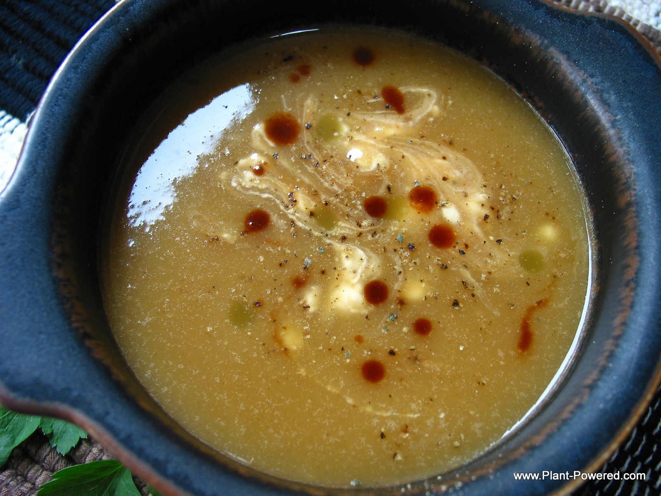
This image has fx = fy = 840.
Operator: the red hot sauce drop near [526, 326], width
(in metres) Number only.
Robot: 0.003
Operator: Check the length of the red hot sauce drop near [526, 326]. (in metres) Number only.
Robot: 0.014
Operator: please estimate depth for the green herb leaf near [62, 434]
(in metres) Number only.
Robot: 0.217
